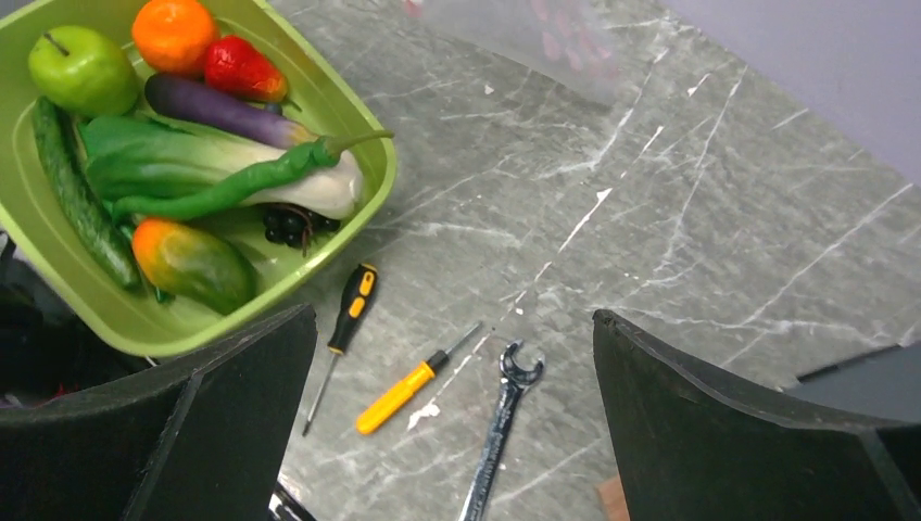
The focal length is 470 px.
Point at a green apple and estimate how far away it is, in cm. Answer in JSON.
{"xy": [81, 70], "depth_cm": 42.3}
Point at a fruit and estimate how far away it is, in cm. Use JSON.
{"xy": [174, 27], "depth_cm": 45.3}
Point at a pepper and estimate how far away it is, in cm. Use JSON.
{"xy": [308, 156], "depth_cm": 36.3}
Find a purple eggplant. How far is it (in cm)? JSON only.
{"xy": [184, 100], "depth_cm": 43.7}
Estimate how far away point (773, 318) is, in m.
0.49
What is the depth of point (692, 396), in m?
0.08
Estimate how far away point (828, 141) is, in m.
0.57
